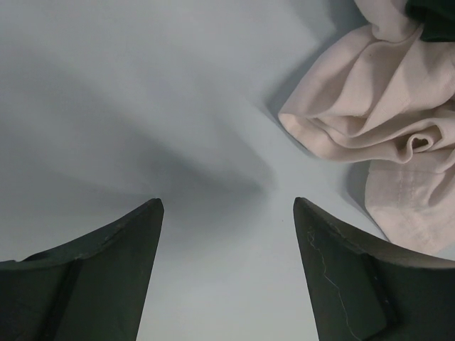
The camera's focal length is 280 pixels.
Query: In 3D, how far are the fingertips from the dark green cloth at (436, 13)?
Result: About 4.9 in.
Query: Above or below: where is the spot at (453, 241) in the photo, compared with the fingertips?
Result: Below.
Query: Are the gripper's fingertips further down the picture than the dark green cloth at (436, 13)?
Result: Yes.
